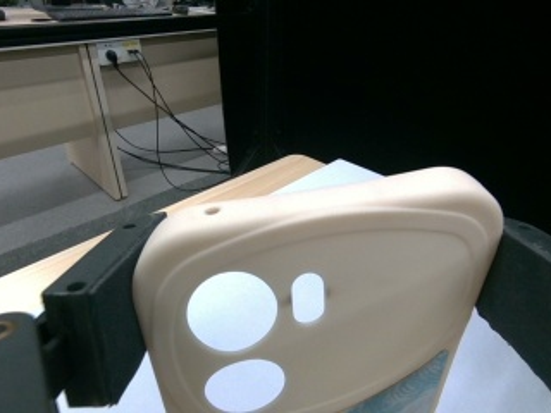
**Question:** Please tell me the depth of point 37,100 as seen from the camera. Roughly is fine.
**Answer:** 55 in

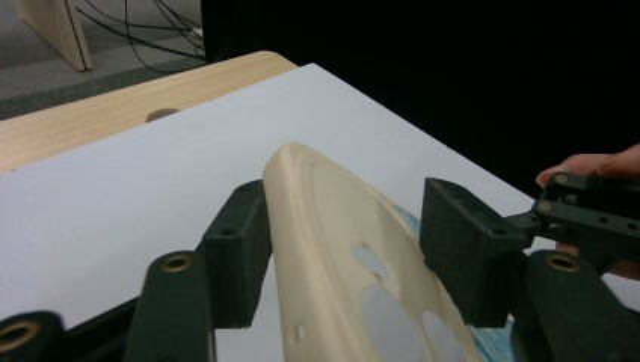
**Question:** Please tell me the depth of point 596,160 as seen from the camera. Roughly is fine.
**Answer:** 7 in

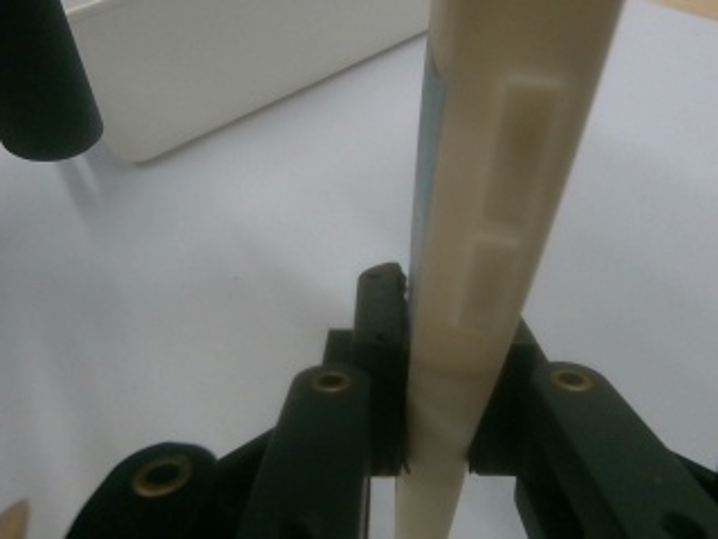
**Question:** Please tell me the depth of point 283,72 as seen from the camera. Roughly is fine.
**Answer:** 13 in

